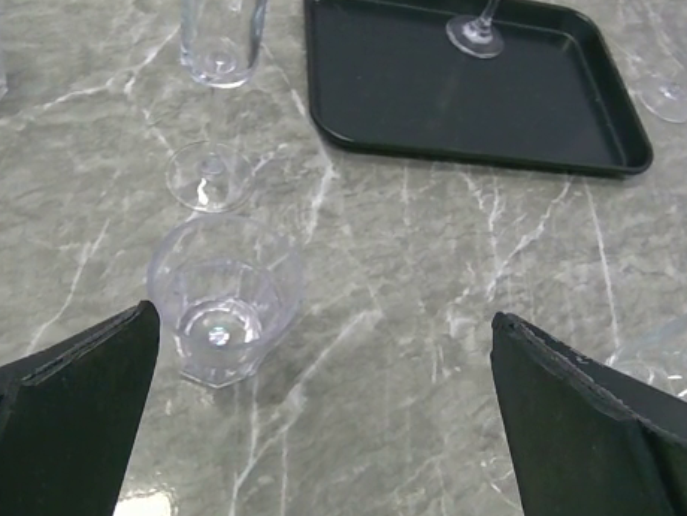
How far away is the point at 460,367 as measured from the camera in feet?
1.403

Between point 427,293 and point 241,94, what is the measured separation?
0.238 metres

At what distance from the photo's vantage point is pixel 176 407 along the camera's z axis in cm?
36.8

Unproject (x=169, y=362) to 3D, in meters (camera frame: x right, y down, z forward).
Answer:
(-0.113, 0.068, 0.380)

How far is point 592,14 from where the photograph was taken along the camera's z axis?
0.717 metres

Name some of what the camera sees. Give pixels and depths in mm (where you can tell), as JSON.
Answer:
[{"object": "small tumbler", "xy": [224, 299], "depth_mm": 406}, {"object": "stemmed glass", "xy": [209, 177]}]

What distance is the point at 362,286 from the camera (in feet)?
1.453

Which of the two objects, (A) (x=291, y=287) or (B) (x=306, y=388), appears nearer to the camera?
(B) (x=306, y=388)

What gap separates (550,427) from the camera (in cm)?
10.7

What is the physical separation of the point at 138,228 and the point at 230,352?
0.121 metres

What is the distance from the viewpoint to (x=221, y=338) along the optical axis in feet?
1.286

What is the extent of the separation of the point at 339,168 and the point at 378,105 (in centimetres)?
8.9

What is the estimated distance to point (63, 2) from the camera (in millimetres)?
519

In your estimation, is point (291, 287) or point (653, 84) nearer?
point (291, 287)

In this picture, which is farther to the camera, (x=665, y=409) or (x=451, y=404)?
(x=451, y=404)

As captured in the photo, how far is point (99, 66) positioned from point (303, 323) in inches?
11.19

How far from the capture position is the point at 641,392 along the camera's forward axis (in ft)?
0.305

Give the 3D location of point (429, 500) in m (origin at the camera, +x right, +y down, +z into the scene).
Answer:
(0.055, 0.155, 0.375)
